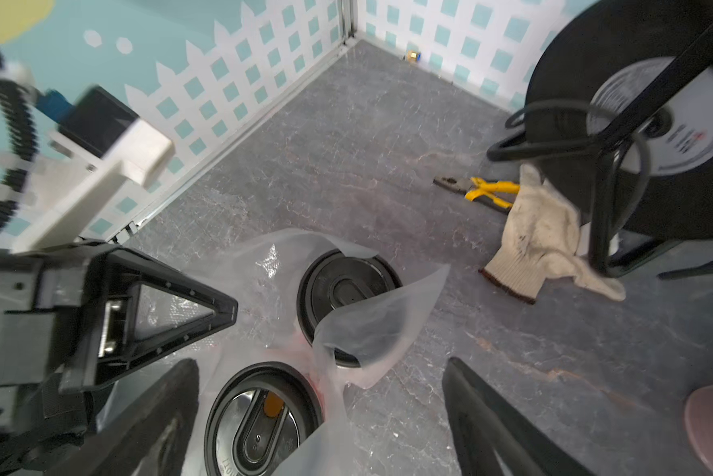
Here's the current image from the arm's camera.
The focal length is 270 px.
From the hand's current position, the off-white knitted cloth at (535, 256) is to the right.
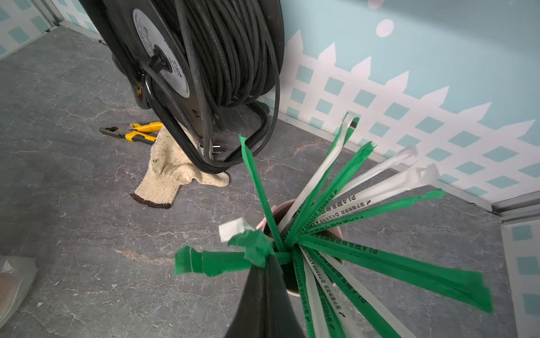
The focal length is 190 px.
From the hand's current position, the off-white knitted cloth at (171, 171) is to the left.
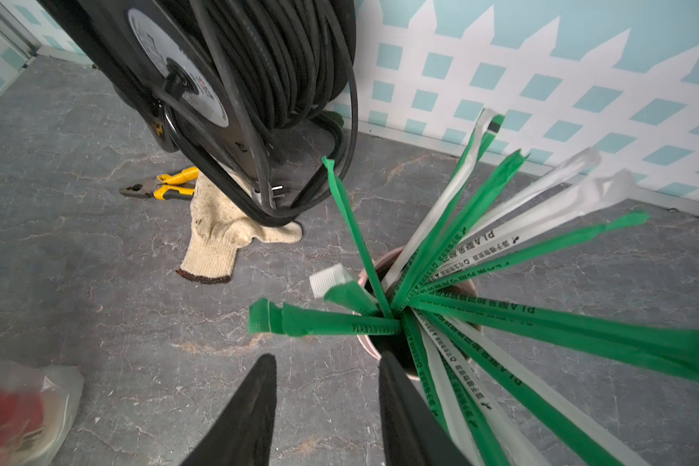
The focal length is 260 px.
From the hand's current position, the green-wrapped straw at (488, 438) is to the right.
